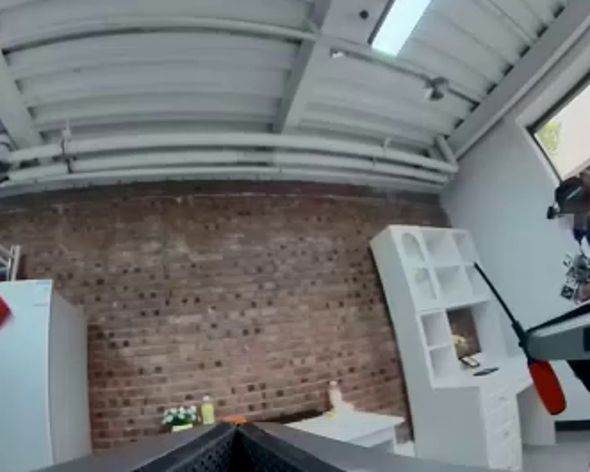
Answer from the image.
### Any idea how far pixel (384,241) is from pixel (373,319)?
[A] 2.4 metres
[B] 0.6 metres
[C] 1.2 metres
[B] 0.6 metres

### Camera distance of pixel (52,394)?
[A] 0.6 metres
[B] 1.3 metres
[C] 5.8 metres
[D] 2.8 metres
[A] 0.6 metres

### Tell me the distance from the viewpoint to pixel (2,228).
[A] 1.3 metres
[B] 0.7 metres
[A] 1.3 metres

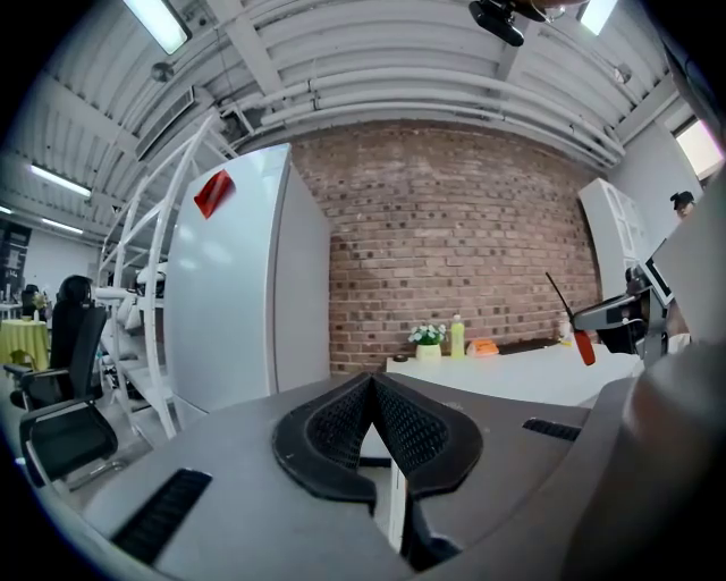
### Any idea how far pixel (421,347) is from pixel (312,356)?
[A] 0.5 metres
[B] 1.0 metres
[A] 0.5 metres

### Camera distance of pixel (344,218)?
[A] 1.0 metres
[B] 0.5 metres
[A] 1.0 metres

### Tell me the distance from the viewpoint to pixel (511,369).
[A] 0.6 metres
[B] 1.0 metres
[A] 0.6 metres

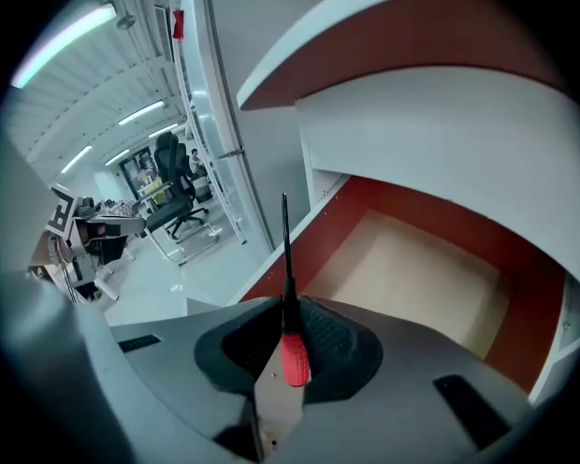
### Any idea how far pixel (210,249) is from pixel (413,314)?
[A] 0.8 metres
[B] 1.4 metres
[B] 1.4 metres

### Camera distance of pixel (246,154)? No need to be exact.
0.4 metres.

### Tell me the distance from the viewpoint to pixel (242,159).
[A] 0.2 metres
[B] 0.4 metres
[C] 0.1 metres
[B] 0.4 metres

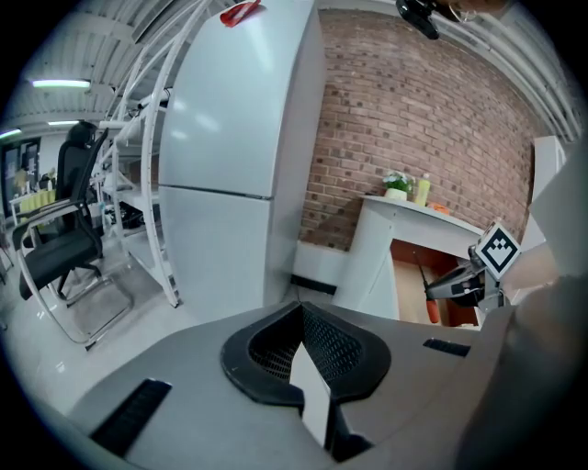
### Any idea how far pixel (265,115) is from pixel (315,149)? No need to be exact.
0.6 metres.

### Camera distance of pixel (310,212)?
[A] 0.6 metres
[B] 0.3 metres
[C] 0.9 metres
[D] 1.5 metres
[C] 0.9 metres

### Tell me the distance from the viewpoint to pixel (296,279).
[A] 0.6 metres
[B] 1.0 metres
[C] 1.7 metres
[B] 1.0 metres

